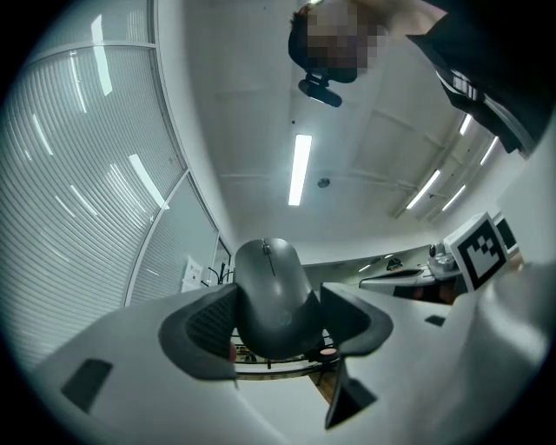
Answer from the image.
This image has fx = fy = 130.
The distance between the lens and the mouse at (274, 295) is 0.08 metres.
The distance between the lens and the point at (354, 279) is 5.56 metres.
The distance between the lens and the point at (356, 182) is 2.90 metres.
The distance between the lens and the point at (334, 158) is 2.43 metres.
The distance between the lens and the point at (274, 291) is 0.08 metres.
